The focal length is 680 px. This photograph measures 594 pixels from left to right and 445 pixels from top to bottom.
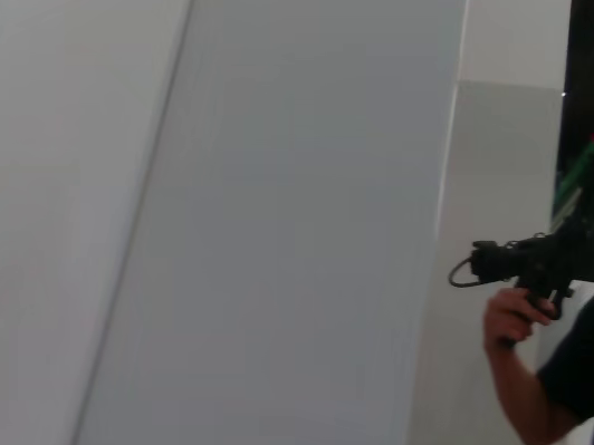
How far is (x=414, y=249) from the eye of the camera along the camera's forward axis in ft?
2.674

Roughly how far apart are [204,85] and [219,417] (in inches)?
16.99

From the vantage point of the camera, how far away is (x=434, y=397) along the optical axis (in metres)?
1.489

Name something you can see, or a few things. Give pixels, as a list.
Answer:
- person (580, 352)

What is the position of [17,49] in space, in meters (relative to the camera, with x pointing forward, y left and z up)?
(0.614, 0.250, 0.154)

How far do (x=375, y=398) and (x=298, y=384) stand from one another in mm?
89

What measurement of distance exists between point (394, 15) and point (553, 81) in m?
1.010

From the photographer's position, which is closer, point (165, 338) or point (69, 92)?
point (69, 92)

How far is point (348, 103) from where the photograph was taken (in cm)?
87.9

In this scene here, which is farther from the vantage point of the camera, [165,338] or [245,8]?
[245,8]

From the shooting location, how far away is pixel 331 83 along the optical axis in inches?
35.08

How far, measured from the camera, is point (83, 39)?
721 mm

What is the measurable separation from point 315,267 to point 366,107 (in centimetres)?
21.9

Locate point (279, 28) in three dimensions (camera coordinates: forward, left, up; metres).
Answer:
(0.926, 0.023, 0.261)

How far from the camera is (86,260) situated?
0.775 meters

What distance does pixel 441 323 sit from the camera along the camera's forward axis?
1.535m

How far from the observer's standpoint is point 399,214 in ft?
2.721

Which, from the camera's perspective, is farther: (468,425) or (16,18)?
(468,425)
